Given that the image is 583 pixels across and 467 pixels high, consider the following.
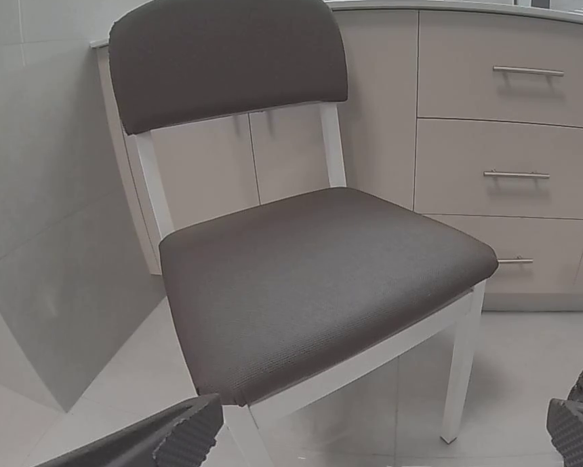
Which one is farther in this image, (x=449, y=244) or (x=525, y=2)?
(x=525, y=2)

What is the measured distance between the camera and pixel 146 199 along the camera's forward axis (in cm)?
97.2

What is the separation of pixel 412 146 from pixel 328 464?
67.4cm

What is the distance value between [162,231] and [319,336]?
385 millimetres

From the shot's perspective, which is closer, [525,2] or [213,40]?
[213,40]

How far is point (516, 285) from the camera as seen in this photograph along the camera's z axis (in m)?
0.783

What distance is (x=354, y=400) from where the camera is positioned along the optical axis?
28.64 inches

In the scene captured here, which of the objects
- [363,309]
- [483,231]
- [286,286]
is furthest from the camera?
[483,231]

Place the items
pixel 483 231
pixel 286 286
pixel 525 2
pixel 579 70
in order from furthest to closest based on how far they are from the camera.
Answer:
pixel 525 2 → pixel 483 231 → pixel 579 70 → pixel 286 286

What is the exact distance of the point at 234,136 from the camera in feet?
2.674

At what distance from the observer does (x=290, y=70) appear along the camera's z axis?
568 millimetres

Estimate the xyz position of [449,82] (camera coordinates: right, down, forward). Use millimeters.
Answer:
(308, -310, 625)

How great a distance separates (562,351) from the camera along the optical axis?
0.706 meters

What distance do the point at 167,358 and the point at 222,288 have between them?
25.73 inches

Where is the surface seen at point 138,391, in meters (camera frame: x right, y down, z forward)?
(-0.393, 0.385, 0.825)

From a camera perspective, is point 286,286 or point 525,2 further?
point 525,2

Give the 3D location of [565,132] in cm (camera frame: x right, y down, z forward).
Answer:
(57.3, -22.2, 58.3)

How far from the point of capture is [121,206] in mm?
975

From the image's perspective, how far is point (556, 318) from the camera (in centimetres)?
80.9

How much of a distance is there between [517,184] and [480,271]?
0.442m

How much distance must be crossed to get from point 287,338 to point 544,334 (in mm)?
847

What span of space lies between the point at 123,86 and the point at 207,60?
129mm

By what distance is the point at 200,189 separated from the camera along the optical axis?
2.972 ft
